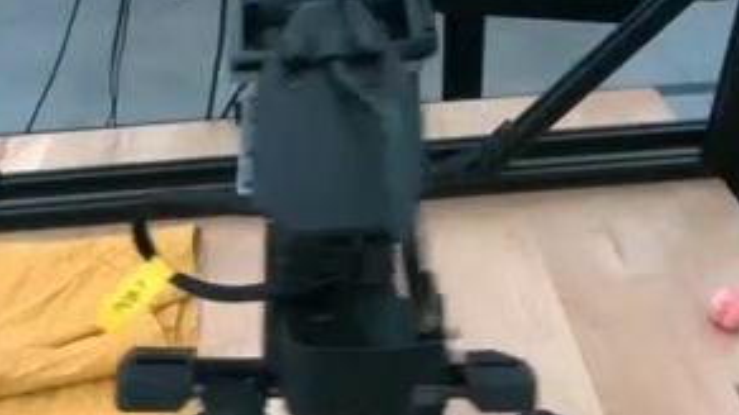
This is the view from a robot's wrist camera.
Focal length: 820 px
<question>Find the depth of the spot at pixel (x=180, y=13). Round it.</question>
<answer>I'd estimate 342 cm.</answer>
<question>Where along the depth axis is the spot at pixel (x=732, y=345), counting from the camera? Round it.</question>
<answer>61 cm.</answer>
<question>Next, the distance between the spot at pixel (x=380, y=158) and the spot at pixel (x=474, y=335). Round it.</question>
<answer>About 37 cm.</answer>
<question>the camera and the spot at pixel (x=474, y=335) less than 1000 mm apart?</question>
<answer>Yep.</answer>
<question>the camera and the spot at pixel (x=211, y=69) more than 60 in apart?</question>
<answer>Yep.</answer>
